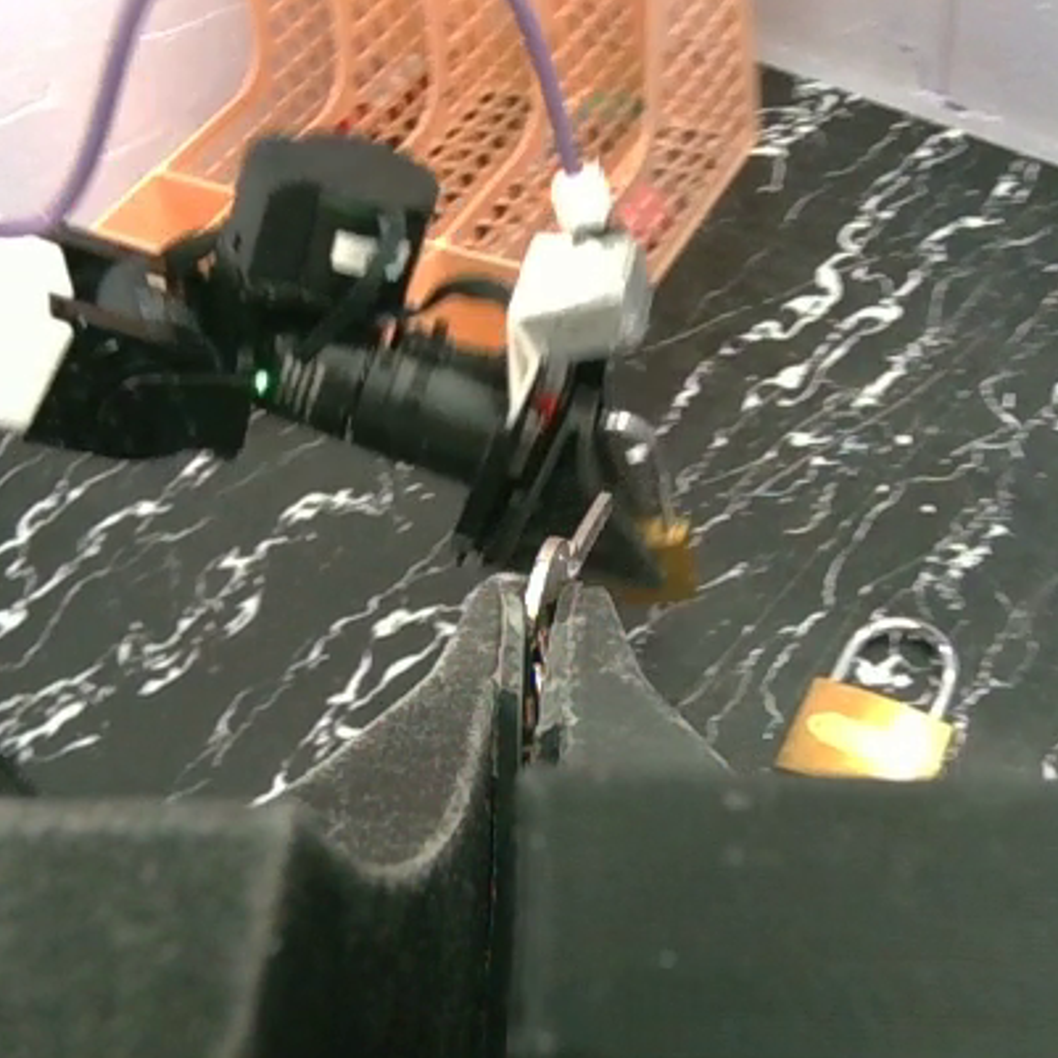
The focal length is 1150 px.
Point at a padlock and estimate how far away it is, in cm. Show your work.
Location: (864, 737)
Edges: (807, 693), (949, 702)
Apparent size = √((949 − 807)² + (702 − 693)²) = 142 px
True size ≈ 6.8 cm
Depth = focal length × true size / apparent size = 1150 × 6.8 / 142 = 55.1 cm
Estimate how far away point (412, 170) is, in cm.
43.0
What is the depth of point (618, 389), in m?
0.699
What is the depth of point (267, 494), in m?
0.693
